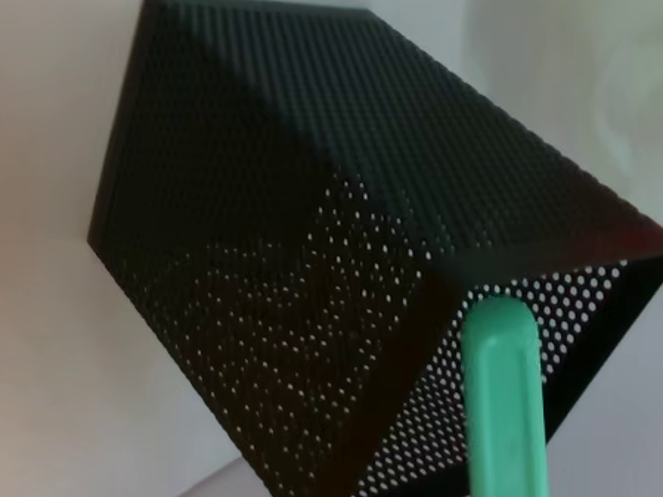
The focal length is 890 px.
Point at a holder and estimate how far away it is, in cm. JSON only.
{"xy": [301, 283], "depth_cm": 17.3}
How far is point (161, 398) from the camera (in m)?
0.307
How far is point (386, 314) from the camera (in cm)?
15.6
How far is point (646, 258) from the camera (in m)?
0.190
